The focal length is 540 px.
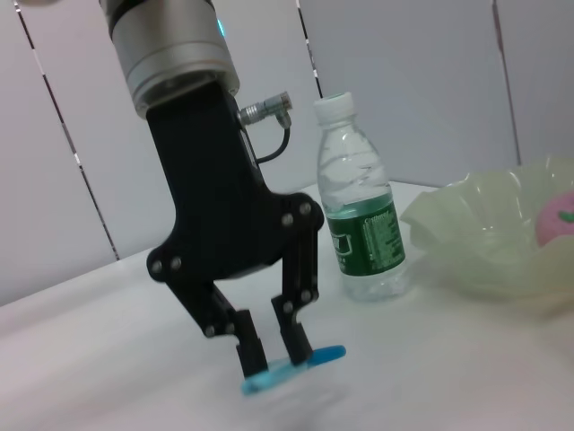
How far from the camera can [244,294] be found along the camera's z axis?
568mm

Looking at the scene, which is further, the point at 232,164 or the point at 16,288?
the point at 16,288

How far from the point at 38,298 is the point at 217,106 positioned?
60.0 centimetres

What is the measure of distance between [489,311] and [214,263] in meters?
0.24

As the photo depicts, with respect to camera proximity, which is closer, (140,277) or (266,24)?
(140,277)

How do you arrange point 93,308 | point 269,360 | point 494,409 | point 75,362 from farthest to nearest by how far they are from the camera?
point 93,308, point 75,362, point 269,360, point 494,409

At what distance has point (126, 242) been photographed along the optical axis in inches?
32.94

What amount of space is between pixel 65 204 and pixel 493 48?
1.981 feet

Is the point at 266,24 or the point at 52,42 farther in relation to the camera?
the point at 266,24

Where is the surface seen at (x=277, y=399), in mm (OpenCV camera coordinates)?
(-11, 126, 377)

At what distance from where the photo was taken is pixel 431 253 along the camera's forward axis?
1.454 ft

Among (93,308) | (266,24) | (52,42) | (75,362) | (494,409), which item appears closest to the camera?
(494,409)

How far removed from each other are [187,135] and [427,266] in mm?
322

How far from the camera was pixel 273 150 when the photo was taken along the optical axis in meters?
0.90

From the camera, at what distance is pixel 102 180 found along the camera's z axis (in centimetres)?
80.7

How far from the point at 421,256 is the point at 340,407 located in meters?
0.23

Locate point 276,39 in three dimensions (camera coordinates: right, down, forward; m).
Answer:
(-0.026, -0.283, 0.869)

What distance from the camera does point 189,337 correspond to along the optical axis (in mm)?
505

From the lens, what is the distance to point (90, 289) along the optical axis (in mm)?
716

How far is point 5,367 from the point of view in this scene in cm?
55.5

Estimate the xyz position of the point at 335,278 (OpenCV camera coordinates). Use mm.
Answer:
(43, 62, 540)

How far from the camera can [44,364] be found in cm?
53.7

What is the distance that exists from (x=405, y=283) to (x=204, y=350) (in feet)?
0.60
